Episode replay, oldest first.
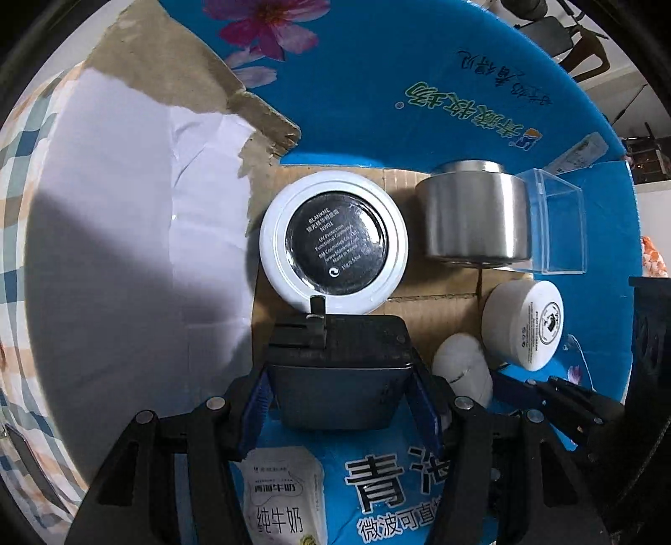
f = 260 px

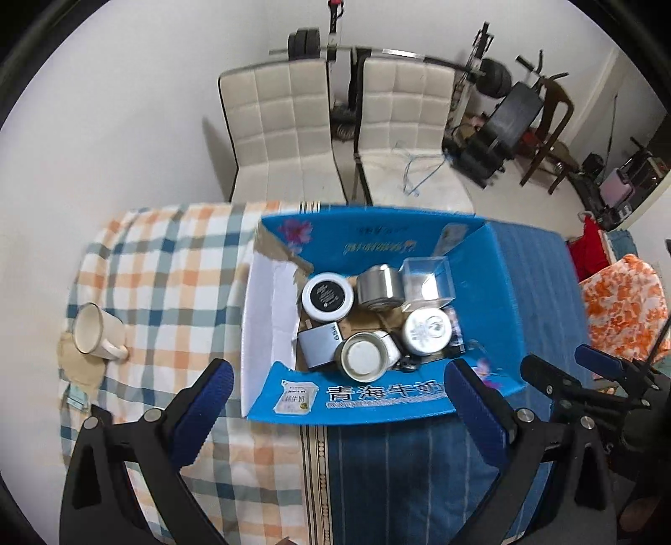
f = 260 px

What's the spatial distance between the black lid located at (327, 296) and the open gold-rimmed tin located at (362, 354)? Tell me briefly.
About 3.6 in, straight-line.
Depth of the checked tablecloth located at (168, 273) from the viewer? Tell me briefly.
14.4 in from the camera.
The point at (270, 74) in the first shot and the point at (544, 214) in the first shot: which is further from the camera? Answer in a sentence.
The point at (544, 214) in the first shot lies farther out.
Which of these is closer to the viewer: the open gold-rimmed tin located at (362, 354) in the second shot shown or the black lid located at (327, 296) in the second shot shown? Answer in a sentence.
The open gold-rimmed tin is nearer the lens.
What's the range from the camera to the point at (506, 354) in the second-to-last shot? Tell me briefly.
5.3 in.
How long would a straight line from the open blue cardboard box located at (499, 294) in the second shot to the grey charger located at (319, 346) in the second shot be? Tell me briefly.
About 9.3 in apart.
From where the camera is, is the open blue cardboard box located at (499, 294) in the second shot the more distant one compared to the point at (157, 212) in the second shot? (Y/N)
N
